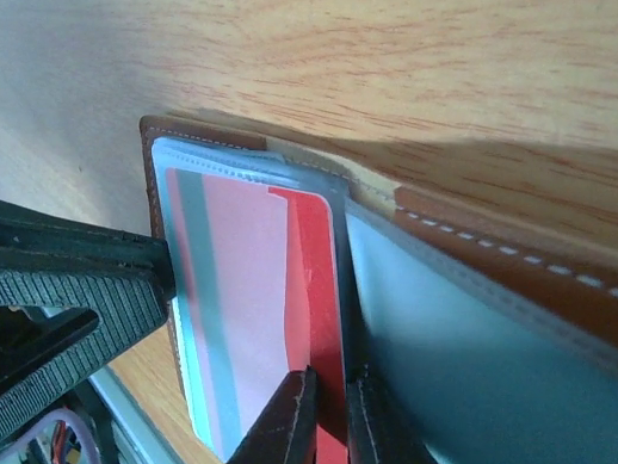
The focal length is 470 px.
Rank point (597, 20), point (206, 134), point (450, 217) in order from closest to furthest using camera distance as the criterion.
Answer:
point (597, 20)
point (450, 217)
point (206, 134)

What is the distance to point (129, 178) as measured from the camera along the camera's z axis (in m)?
0.172

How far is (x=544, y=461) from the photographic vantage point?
0.067 meters

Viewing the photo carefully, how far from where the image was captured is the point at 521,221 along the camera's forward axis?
6.3 centimetres

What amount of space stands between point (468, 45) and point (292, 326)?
60 millimetres

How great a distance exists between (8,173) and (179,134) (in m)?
0.306

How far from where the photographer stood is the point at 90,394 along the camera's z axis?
32.5 cm

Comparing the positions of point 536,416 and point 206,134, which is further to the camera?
point 206,134

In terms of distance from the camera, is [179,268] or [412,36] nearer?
[412,36]

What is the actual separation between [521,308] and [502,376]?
12mm

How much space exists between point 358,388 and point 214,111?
74mm

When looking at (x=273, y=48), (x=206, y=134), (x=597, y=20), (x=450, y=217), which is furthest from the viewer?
(x=206, y=134)

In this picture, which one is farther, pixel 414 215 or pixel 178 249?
pixel 178 249

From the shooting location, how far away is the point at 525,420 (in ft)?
0.221

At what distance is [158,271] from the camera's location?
13.0cm

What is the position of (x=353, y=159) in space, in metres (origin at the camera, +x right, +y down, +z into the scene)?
(0.008, -0.013, 0.084)

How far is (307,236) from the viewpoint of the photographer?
0.278ft

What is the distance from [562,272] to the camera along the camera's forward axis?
60mm

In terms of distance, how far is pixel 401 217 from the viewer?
79 millimetres

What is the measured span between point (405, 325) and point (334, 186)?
2.7cm

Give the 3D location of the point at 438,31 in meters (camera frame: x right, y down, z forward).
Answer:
(0.018, -0.028, 0.065)

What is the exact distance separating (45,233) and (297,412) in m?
0.091

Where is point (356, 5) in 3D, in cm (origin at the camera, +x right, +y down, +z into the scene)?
(0.8, -3.6, 7.4)
